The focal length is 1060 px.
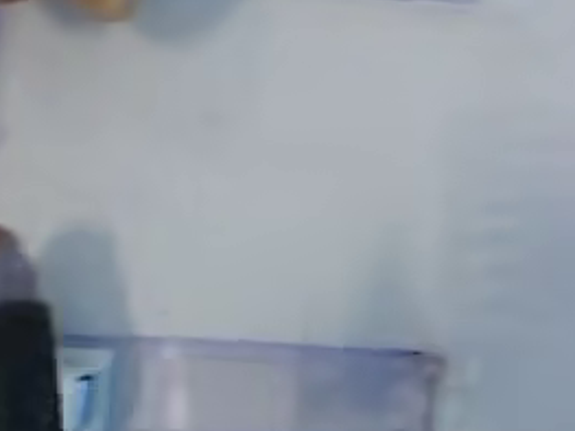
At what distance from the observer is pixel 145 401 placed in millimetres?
342

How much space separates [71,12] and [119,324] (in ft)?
0.33

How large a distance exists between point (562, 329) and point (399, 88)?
0.10 meters

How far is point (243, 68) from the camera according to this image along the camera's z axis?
34.9cm

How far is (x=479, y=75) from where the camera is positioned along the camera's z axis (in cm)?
34.8

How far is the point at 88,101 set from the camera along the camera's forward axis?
349mm

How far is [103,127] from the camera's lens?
0.35 m

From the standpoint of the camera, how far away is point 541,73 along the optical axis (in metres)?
0.35

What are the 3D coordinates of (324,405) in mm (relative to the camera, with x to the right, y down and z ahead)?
(12, 60, 341)

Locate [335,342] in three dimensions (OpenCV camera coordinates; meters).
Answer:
(0.015, 0.040, 0.343)

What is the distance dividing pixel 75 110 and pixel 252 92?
0.06 m

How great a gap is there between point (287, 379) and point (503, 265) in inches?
3.08

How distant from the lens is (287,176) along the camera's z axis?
347mm

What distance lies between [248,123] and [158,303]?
0.06m

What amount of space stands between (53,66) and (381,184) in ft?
0.36

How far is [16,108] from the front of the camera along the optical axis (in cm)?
34.9

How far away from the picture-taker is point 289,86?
348 mm

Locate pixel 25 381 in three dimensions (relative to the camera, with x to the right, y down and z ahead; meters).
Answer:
(-0.026, 0.017, 0.115)
